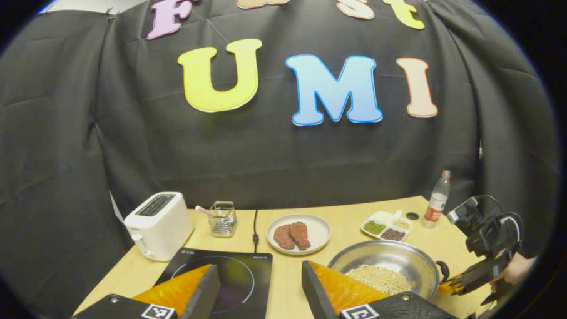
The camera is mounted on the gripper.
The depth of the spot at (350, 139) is 78.3 centimetres.
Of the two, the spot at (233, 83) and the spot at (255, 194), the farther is the spot at (255, 194).
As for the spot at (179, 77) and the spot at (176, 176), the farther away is the spot at (176, 176).
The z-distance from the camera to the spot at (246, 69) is 69.9 centimetres.
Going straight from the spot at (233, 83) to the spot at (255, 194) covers 53.1 centimetres.
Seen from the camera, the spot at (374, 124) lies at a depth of 76.9 centimetres.
